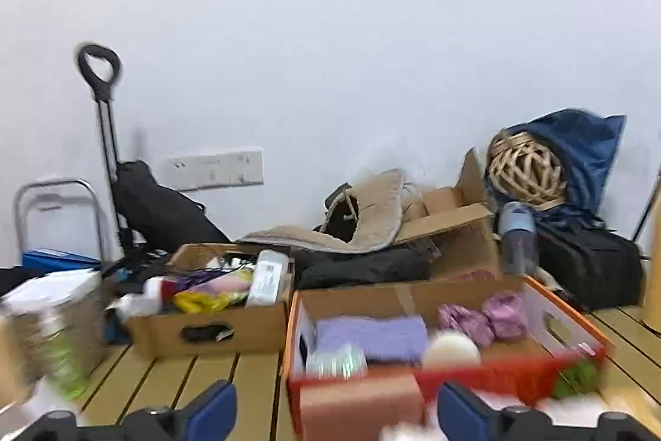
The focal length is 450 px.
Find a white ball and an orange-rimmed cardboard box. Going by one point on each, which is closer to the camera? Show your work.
White ball: pixel (448, 349), depth ≈ 44.1 cm
Orange-rimmed cardboard box: pixel (525, 369), depth ≈ 38.1 cm
Compare the depths: 38.1 < 44.1
Closer: orange-rimmed cardboard box
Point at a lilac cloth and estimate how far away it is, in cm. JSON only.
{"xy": [398, 339], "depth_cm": 52.9}
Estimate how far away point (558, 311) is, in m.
0.494
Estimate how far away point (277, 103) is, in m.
1.032
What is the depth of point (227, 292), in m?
0.599
